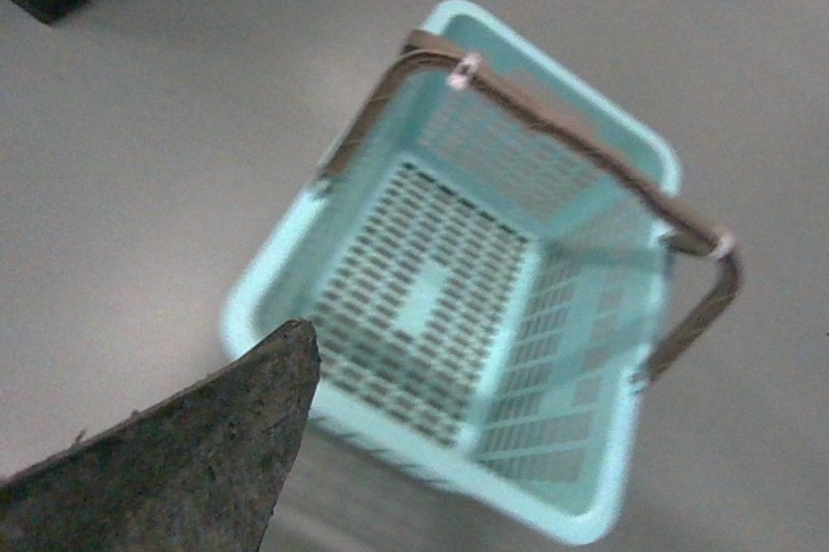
What is the two-direction offset between the gripper axis and the basket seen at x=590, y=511? Reply in plain English. -> Aiming the tool tip at the basket without moving forward requires 4.6 centimeters right and 30.4 centimeters down.
Ignoring left-right and up-down, how far ahead of the fingers along the gripper's pointing direction is the basket? Reply in plain English. -> The forward distance from the fingertips along the gripper's pointing direction to the basket is 17.3 centimeters.
